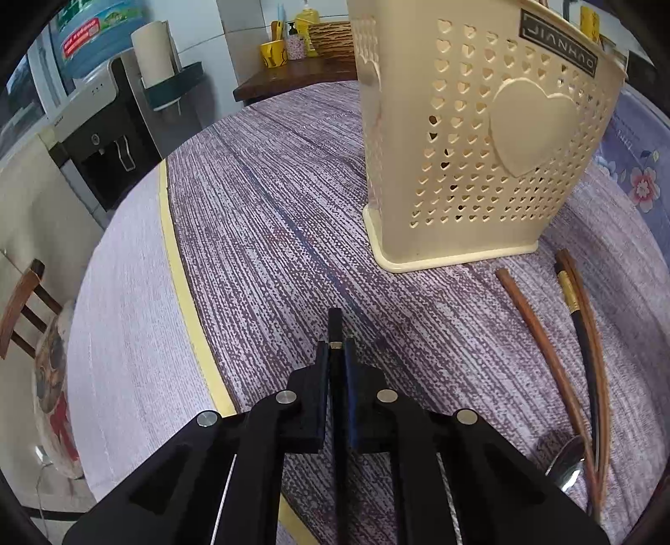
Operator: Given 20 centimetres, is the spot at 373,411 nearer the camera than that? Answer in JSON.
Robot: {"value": true}
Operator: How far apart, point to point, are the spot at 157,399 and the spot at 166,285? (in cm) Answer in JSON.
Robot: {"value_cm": 8.3}
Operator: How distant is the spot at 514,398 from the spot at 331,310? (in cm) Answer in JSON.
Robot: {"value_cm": 11.4}
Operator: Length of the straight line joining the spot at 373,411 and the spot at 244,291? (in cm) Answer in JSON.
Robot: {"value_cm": 11.2}
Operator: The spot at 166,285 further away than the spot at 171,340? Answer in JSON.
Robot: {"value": true}
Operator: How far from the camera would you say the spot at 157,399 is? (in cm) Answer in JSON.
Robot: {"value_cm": 11.6}
